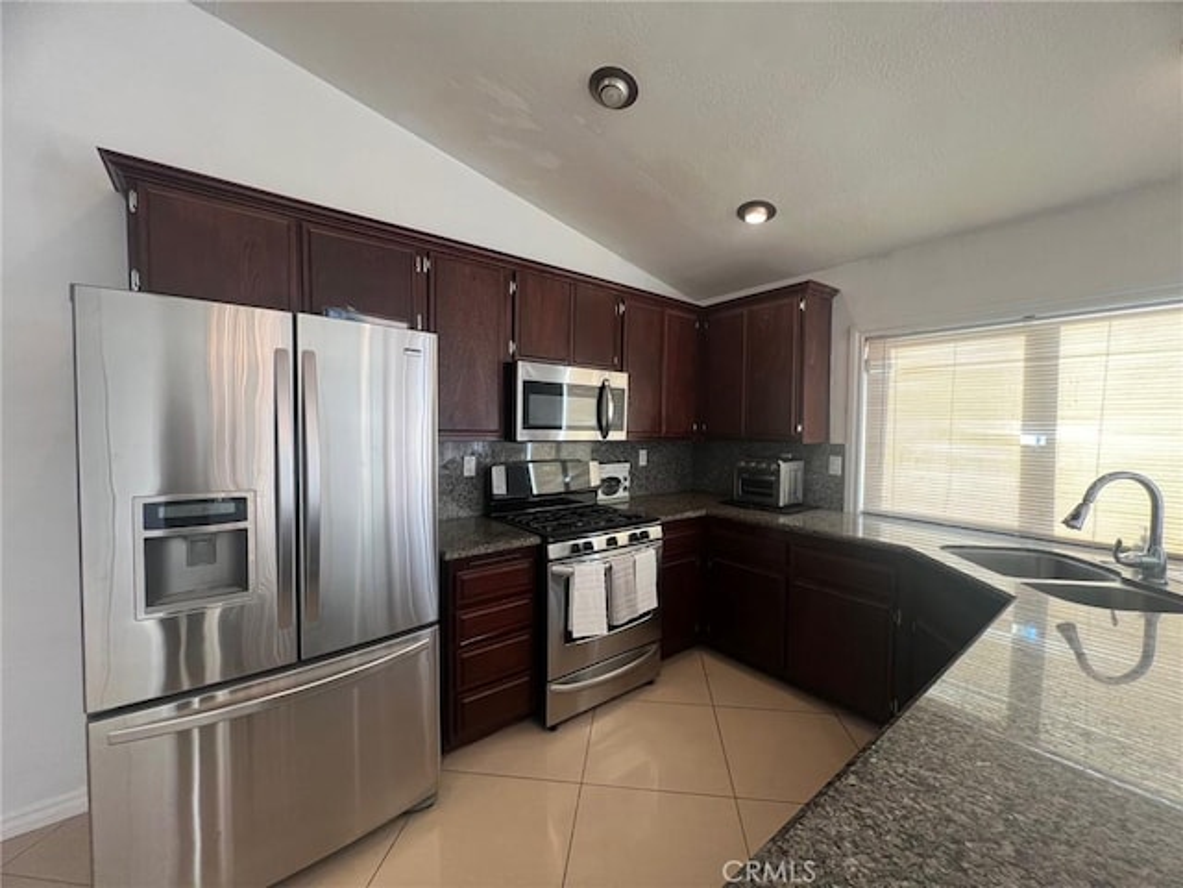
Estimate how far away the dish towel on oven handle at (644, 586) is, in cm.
250.8
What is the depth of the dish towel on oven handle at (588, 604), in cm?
226.0
